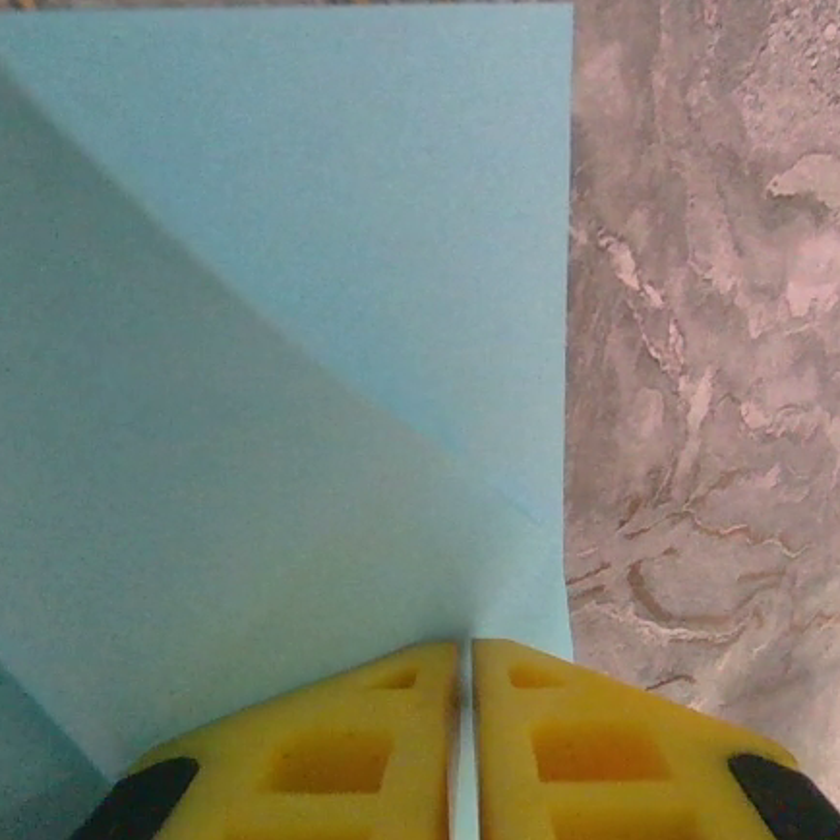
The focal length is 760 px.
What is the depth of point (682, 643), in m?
0.136
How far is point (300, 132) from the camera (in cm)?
6.0
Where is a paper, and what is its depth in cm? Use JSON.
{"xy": [177, 510], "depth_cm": 6.3}
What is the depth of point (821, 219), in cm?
12.5
